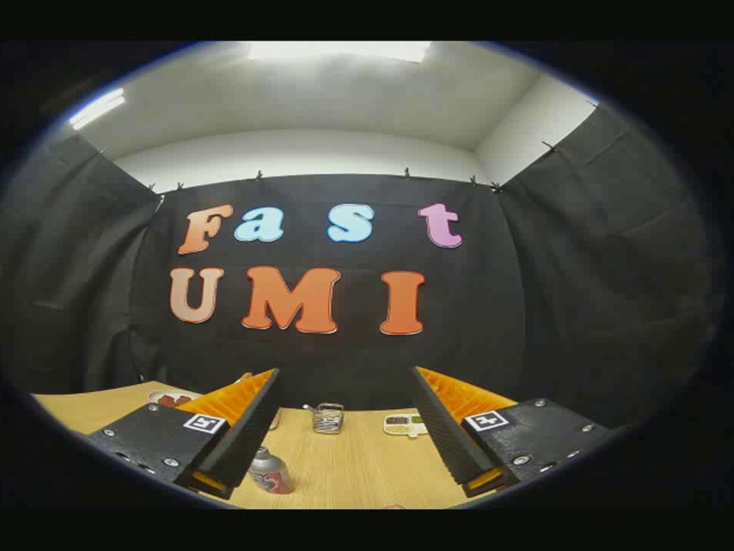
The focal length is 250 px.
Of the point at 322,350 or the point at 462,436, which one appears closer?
the point at 462,436

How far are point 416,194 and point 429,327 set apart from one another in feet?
2.379

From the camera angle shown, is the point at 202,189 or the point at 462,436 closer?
the point at 462,436

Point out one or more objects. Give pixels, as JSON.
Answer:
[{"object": "flat black block", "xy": [157, 444]}]

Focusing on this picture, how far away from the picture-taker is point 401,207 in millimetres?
1140

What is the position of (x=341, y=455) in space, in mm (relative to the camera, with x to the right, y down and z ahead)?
(-51, 545, 495)

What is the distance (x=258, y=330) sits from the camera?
934 mm

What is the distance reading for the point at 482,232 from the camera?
3.731 feet

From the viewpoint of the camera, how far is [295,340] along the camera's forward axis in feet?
3.069

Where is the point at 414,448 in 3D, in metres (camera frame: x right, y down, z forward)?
(0.152, 0.549, 0.534)

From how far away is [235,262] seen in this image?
100.3 cm

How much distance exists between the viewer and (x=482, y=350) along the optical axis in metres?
0.976

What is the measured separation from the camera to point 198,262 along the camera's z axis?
988 millimetres

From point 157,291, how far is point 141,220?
48.8 cm

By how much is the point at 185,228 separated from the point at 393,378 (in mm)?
1302

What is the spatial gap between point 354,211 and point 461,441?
3.674ft

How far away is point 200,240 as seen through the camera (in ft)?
3.349
